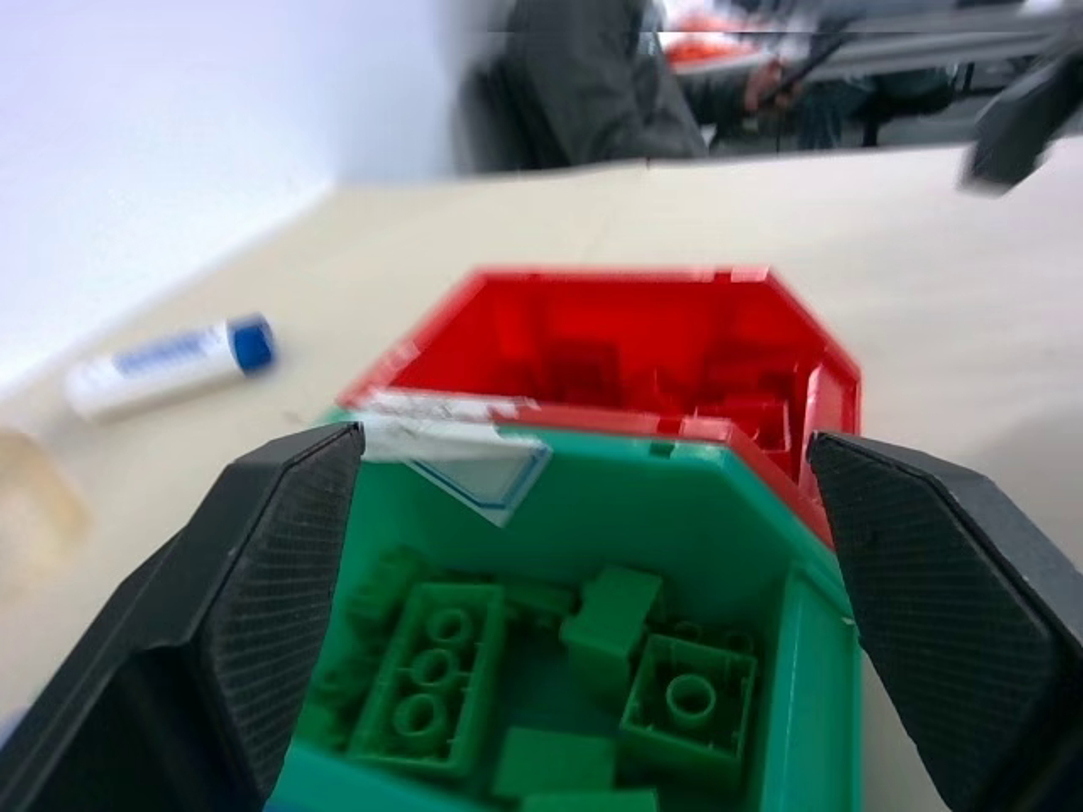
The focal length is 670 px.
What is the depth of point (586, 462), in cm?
19.0
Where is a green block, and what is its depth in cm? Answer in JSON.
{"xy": [544, 762], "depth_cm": 18.0}
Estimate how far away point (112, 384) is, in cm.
42.3
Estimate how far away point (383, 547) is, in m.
0.231
